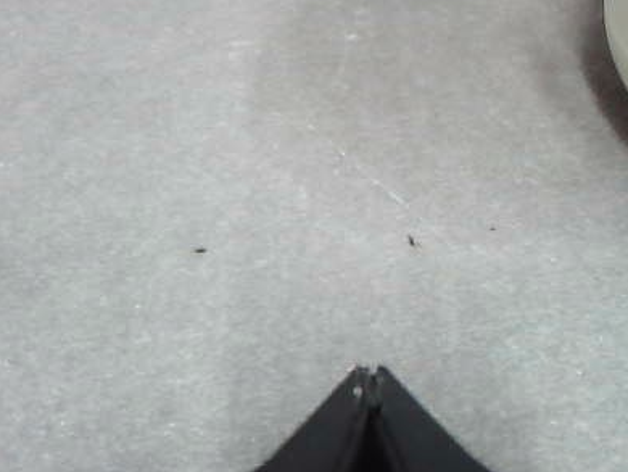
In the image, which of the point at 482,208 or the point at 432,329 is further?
the point at 482,208

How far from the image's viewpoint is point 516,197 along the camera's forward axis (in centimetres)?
25.8

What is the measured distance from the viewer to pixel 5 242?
0.266 meters

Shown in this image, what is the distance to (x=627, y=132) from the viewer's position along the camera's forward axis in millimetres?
278

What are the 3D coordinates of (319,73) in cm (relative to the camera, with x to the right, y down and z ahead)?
(0.3, -7.2, 32.6)

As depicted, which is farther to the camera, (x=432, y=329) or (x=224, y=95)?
(x=224, y=95)

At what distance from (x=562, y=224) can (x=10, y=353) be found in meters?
0.182

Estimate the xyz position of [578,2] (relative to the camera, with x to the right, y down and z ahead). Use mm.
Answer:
(129, -114, 350)

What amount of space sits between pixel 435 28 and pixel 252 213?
0.476 feet

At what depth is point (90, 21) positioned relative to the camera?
1.232 feet

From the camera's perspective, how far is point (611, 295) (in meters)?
0.223

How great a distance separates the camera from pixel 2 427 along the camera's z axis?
21.2 cm

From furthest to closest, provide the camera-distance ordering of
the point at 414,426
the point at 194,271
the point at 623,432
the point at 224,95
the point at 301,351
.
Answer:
the point at 224,95 → the point at 194,271 → the point at 301,351 → the point at 623,432 → the point at 414,426

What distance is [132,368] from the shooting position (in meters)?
0.222

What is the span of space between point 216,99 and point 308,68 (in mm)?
44

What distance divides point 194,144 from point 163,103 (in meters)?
0.033

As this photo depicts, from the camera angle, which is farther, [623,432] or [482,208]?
[482,208]

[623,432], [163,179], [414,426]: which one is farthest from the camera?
[163,179]

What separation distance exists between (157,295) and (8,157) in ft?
0.343

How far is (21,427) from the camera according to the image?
0.212 metres

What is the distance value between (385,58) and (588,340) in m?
0.170

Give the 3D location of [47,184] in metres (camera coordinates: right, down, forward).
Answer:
(-0.100, -0.019, 0.286)

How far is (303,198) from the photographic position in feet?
0.880
